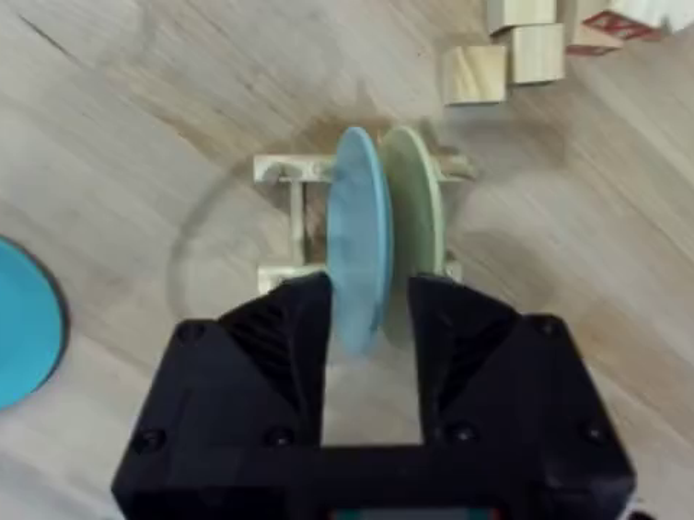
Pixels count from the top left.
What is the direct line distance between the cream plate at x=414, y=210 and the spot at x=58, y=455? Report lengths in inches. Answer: The distance is about 11.2 inches.
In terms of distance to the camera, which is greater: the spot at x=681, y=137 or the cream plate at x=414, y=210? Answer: The spot at x=681, y=137 is further away.
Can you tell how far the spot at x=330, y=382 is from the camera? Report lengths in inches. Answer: Somewhere near 13.9 inches.
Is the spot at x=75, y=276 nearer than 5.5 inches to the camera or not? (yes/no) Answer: no
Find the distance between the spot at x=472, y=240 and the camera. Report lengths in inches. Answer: Roughly 13.4 inches from the viewpoint.
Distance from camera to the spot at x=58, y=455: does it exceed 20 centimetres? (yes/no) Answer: yes
